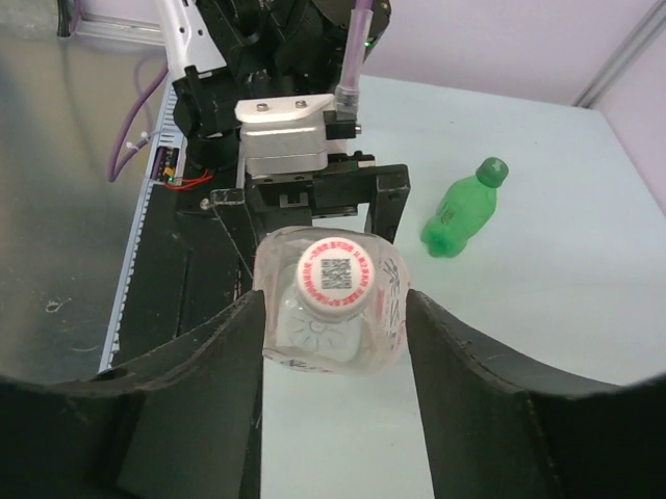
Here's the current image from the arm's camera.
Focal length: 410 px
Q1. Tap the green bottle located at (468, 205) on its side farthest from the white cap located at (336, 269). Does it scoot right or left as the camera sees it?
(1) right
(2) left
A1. 2

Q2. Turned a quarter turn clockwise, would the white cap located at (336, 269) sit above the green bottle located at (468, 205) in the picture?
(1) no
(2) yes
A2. 2

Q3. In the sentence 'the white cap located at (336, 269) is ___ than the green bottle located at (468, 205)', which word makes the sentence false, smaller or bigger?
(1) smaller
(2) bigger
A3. 2

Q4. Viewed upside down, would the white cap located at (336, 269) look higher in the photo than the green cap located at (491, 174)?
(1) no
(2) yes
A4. 2

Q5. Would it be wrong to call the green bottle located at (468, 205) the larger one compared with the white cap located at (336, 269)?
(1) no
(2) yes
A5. 1

